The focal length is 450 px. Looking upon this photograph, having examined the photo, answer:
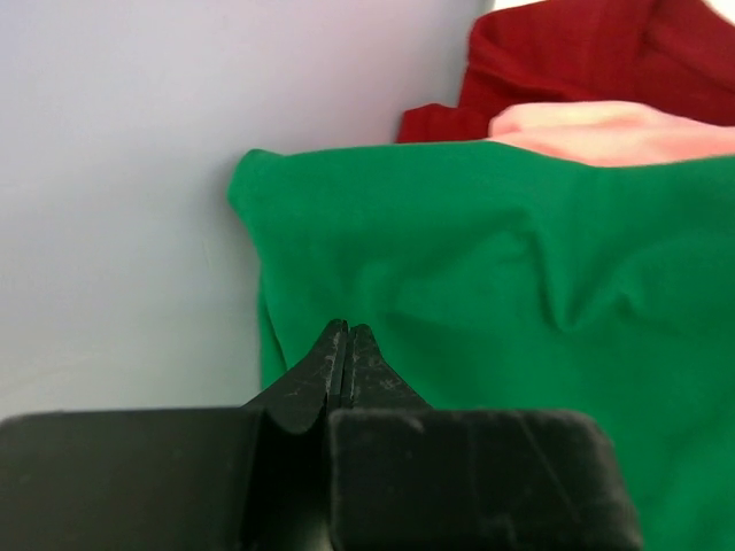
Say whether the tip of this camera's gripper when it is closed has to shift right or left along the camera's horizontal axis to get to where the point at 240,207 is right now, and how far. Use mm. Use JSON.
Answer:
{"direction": "left", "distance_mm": 42}

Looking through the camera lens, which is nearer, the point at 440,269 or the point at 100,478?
the point at 100,478

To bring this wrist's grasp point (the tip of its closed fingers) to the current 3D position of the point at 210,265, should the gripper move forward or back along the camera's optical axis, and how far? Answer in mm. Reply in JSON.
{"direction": "forward", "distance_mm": 22}

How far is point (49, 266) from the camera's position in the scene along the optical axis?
0.127 metres

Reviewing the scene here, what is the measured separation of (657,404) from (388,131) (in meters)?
0.177

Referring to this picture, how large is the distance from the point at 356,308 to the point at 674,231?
0.106m

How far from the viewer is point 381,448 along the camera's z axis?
32 millimetres

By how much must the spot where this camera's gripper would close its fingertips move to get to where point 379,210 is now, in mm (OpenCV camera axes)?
(9, -41, 5)

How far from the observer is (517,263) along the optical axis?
0.487ft

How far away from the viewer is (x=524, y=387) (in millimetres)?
150

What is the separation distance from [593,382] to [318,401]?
4.11 inches

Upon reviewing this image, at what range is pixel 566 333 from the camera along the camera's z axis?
0.480ft

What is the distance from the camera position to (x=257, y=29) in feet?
0.531

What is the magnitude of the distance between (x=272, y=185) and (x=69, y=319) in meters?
0.077

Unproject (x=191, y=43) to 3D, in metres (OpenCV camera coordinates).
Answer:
(-0.058, -0.077, 0.144)

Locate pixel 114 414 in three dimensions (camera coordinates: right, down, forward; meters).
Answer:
(-0.020, 0.010, 0.034)

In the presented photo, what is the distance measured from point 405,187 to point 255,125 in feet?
0.215

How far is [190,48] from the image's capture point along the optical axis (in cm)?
14.4

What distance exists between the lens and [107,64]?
4.95 inches

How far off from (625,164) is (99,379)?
0.199m

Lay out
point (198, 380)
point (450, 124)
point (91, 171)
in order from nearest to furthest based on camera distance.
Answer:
point (91, 171) < point (198, 380) < point (450, 124)

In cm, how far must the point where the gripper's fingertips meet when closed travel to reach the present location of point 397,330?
1.9

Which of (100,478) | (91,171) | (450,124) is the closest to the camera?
(100,478)

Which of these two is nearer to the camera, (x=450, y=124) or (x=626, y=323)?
(x=626, y=323)

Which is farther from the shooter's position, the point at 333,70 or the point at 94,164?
the point at 333,70

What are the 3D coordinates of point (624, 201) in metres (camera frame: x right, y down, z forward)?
(0.083, -0.026, 0.145)

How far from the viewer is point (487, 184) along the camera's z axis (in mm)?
149
